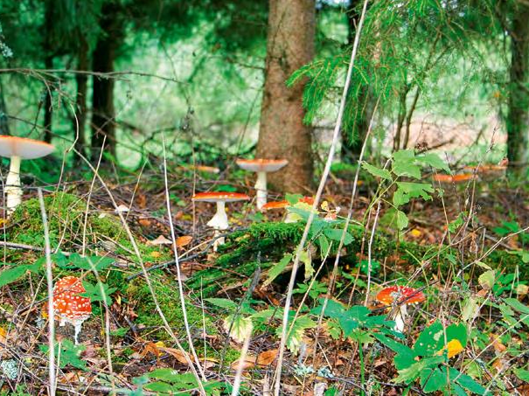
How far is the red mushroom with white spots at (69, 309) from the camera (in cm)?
263.5
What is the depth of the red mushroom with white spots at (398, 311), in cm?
272.8
